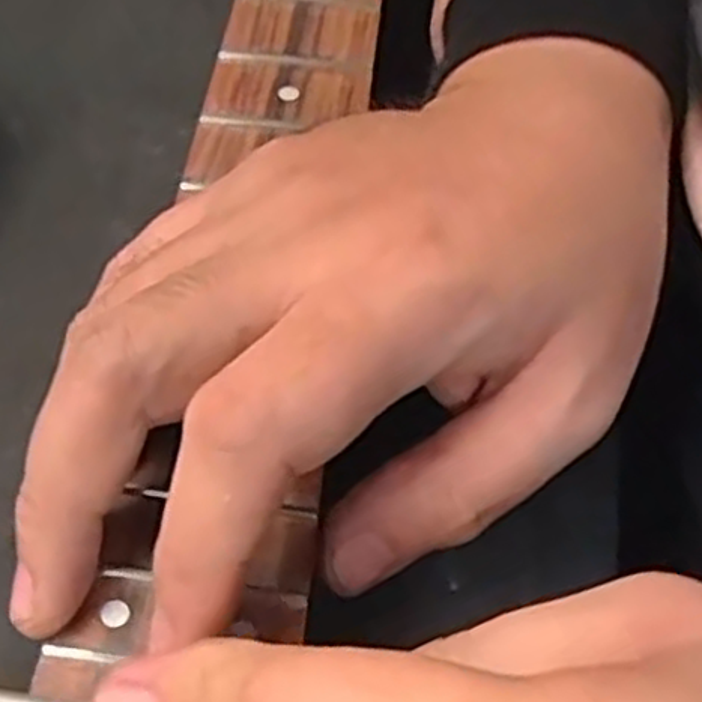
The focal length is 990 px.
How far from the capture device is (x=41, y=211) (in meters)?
0.319

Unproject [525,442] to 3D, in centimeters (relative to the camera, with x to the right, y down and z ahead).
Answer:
(3.6, 2.0, 21.6)

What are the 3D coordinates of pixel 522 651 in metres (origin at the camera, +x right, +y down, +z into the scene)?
(0.027, 0.049, 0.159)

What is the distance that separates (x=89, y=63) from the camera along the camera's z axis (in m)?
0.369

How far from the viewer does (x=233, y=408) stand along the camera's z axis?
0.175m

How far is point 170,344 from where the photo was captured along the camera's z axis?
0.190 meters

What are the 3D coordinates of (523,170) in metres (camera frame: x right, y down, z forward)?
(0.036, -0.037, 0.224)

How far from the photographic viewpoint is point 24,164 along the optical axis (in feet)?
1.092

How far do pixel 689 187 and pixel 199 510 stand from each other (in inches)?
6.36

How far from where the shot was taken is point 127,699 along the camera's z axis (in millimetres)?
164

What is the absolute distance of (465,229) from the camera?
0.208 metres

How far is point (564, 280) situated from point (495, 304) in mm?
24

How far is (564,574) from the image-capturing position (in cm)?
26.3

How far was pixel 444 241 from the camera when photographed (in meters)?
0.202
